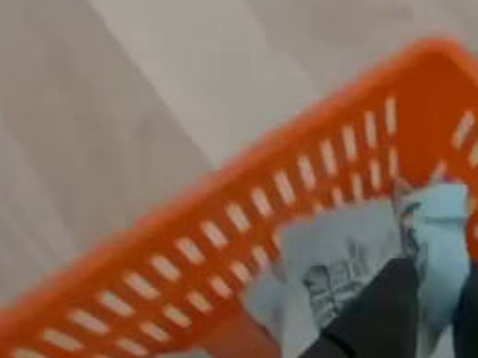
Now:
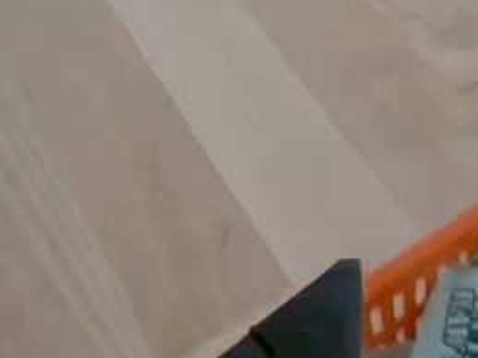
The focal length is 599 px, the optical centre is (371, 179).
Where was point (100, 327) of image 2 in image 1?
[18, 225]
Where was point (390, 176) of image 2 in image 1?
[309, 62]
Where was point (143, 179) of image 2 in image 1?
[54, 79]
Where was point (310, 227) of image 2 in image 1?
[229, 117]
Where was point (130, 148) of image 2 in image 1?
[39, 49]
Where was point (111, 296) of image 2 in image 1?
[27, 194]
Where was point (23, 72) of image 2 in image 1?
out of view
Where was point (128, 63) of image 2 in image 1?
out of view
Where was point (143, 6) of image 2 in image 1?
out of view
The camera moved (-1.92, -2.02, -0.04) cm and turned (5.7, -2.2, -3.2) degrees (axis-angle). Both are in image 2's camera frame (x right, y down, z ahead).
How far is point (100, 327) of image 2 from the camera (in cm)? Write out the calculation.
Same point in image 1: (18, 225)
Lens distortion: small
Corrected for the turn = (18, 225) rotated by (-5.7, 2.2, 3.2) degrees = (41, 265)
Disparity in y = 265 - 327 = -62 px
Pixels from centre = 265 - 179 = 86 px
Depth = (focal length * move down - pixels from centre * move ahead) / disparity = (599 * (-2.02) - 86 * (-0.04)) / (-62) = (-1209.98 - (-3.44)) / (-62) = -1206.54 / (-62) = 19.5 cm
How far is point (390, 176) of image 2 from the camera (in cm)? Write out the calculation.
Same point in image 1: (309, 62)
Lens distortion: small
Corrected for the turn = (309, 62) rotated by (-5.7, 2.2, 3.2) degrees = (338, 121)
Disparity in y = 121 - 176 = -55 px
Pixels from centre = 121 - 179 = -58 px
Depth = (focal length * move down - pixels from centre * move ahead) / disparity = (599 * (-2.02) - (-58) * (-0.04)) / (-55) = (-1209.98 - 2.32) / (-55) = -1212.3 / (-55) = 22.0 cm
